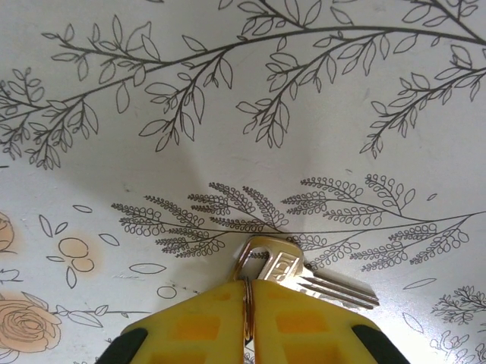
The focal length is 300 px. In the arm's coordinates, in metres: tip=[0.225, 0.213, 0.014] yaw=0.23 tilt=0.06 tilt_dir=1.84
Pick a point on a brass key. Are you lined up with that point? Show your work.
Brass key: pixel (304, 273)
Spot straight below the gripper: (248, 284)
Offset right in the picture ≈ 0.018 m
Offset up in the picture ≈ 0.004 m
Picture right, in the arm's axes = (cos(yaw), sin(yaw)) = (cos(0.23), sin(0.23)) = (0.974, 0.228)
Picture up, in the arm's axes = (-sin(yaw), cos(yaw)) = (-0.228, 0.974)
Move = offset right · picture right + offset up · picture up = 0.018 · (0.974, 0.228) + 0.004 · (-0.228, 0.974) = (0.017, 0.008) m
Target = tip + move = (0.225, 0.213) + (0.017, 0.008) = (0.242, 0.221) m
Distance to move = √(0.017² + 0.008²) = 0.019 m
Lined up (within 0.02 m)? 0.019 < 0.02, so yes
